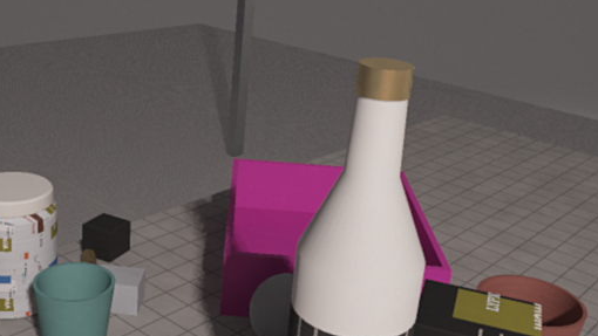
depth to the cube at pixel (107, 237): 798 millimeters
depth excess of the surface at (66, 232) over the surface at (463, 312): 2244 millimeters
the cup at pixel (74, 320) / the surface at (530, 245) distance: 583 millimeters
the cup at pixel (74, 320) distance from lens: 593 millimeters
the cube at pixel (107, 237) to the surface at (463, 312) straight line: 414 millimeters
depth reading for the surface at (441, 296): 535 millimeters
